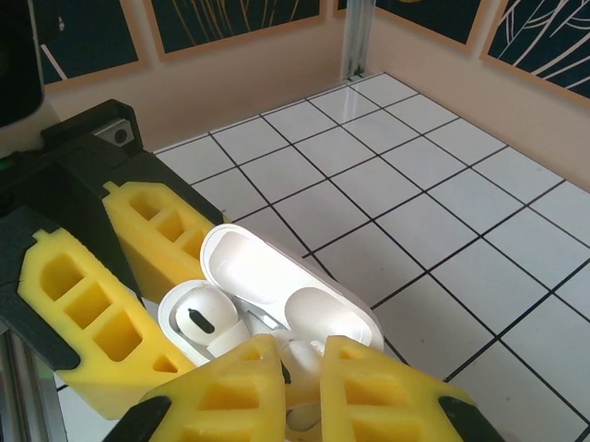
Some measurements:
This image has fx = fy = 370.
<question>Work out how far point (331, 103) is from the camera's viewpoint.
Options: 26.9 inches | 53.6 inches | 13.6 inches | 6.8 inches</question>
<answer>26.9 inches</answer>
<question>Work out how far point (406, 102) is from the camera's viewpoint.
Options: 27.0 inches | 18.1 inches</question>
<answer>27.0 inches</answer>
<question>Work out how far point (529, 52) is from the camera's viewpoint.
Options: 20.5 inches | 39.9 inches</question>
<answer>20.5 inches</answer>
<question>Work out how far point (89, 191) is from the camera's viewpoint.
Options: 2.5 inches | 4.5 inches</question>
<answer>4.5 inches</answer>
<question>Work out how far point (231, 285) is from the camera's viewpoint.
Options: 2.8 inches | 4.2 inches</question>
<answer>4.2 inches</answer>
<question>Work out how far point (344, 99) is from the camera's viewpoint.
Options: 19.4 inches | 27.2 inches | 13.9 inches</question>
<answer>27.2 inches</answer>
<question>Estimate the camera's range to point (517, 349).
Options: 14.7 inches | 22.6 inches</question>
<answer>14.7 inches</answer>
